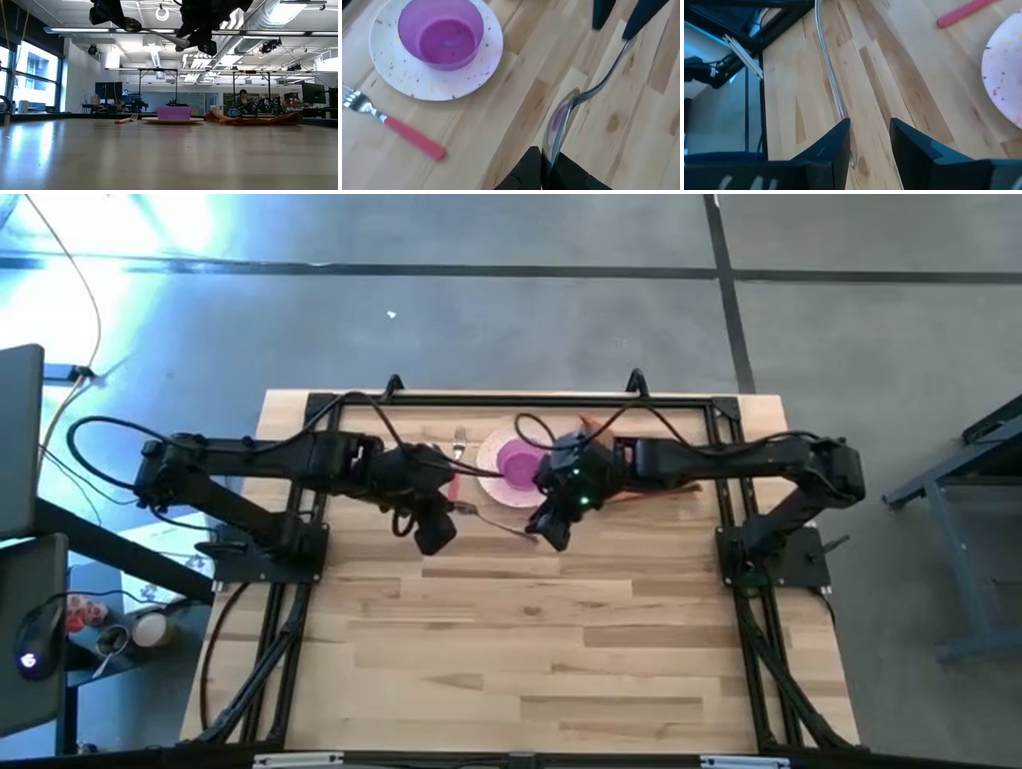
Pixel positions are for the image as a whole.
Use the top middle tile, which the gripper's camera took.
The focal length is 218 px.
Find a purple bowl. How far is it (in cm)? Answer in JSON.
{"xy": [441, 31], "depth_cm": 34.4}
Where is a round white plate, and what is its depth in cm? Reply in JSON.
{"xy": [486, 64], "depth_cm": 34.2}
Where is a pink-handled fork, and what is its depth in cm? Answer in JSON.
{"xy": [390, 125], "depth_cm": 30.5}
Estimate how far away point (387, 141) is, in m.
0.299
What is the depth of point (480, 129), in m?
0.324
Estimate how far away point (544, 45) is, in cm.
37.3
